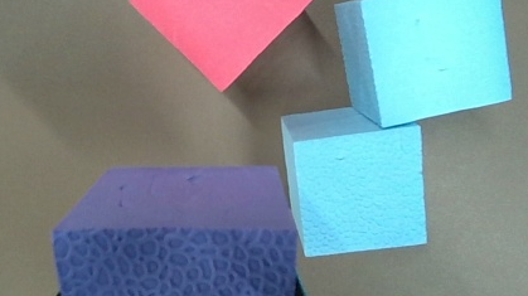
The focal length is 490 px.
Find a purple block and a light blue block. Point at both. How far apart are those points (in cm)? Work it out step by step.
Purple block: at (178, 256), depth ≈ 12.2 cm
Light blue block: at (424, 48), depth ≈ 21.9 cm
Gap in the image plane ≈ 12.2 cm
Depth gap = 21.9 - 12.2 = 9.7 cm
Distance = √(gap in the image plane² + depth gap²) = √(12.2² + 9.7²) = 15.6 cm
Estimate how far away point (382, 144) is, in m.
0.23
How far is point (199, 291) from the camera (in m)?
0.12
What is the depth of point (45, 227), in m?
0.31
